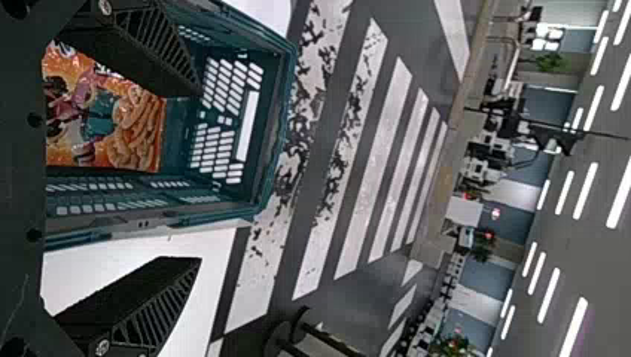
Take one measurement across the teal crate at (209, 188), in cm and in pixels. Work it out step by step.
Physical size ~ 22.6 cm
Opposite edges: (126, 231), (265, 27)
Size in the image = sqrt((265 - 126)**2 + (231 - 27)**2) = 247 px
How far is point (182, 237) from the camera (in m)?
0.505
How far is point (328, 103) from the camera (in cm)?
219.0
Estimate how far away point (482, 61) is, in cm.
656.8
